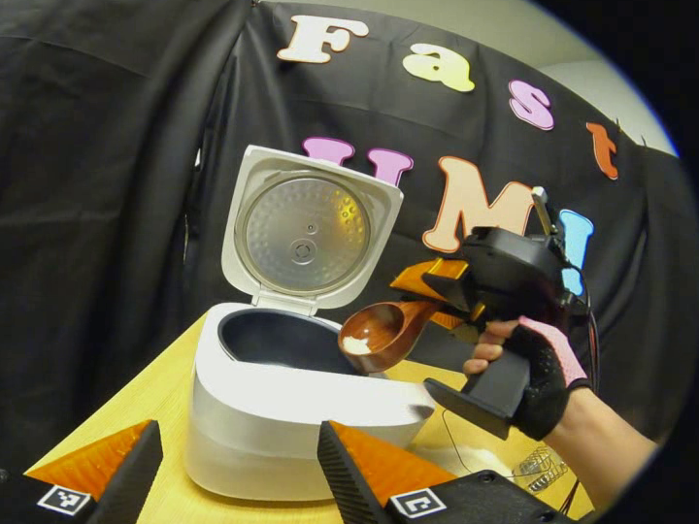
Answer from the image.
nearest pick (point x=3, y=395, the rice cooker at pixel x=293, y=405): the rice cooker at pixel x=293, y=405
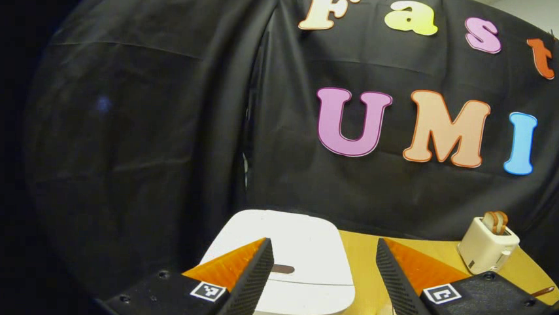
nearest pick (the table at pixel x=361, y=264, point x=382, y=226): the table at pixel x=361, y=264
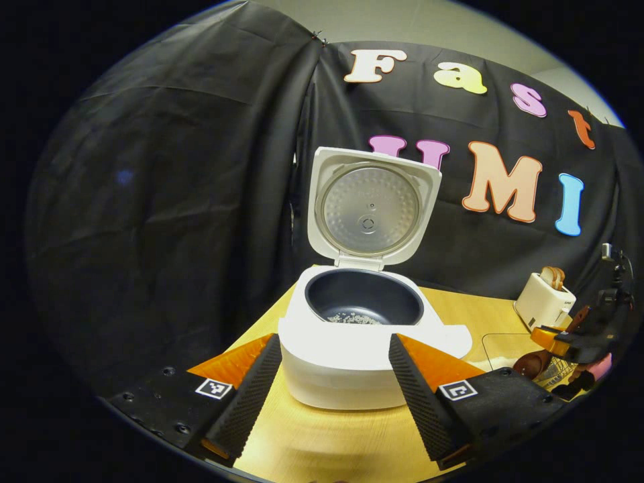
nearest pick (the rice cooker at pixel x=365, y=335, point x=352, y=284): the rice cooker at pixel x=365, y=335
